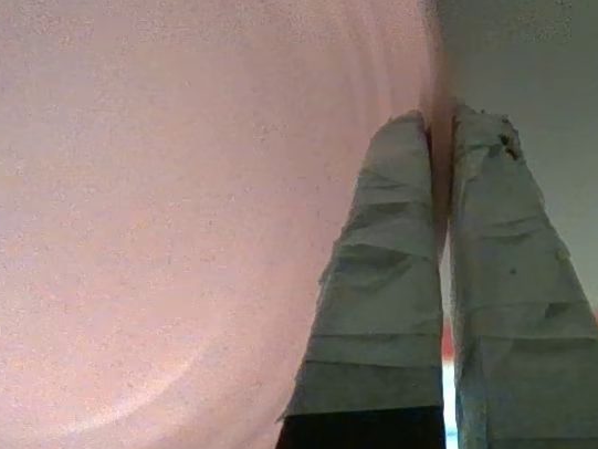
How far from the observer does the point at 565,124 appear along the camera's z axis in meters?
0.35

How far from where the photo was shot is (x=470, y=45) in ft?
1.16

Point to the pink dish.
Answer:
(1, 135)

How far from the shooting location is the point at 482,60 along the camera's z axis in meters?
0.35

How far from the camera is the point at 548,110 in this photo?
0.35m

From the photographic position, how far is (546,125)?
353 mm
